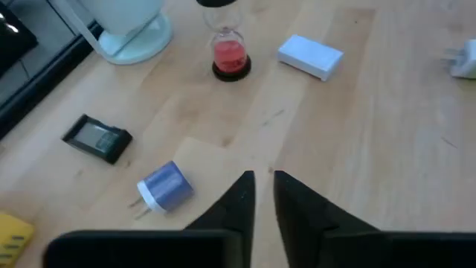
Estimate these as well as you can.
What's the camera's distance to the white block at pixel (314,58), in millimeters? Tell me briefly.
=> Looking through the camera, the white block at pixel (314,58) is about 252 millimeters away.
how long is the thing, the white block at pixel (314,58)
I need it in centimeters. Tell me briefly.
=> The overall length of the white block at pixel (314,58) works out to 6.3 centimeters.
